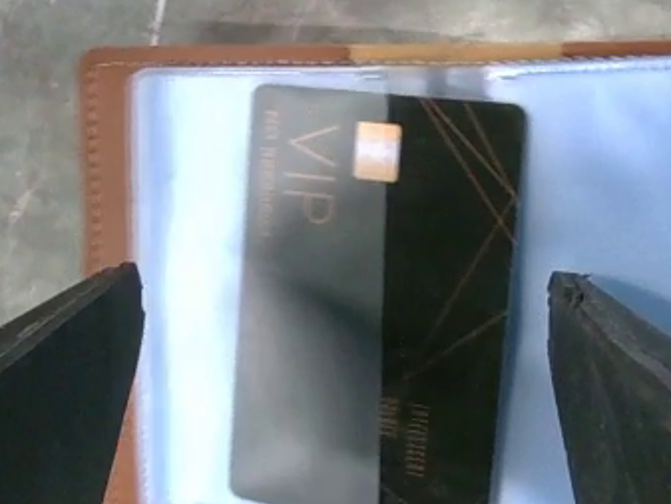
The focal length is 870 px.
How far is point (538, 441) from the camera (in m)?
0.16
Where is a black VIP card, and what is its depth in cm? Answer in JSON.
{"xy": [383, 200], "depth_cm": 16.5}
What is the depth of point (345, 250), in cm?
16.8
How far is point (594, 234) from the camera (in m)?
0.15
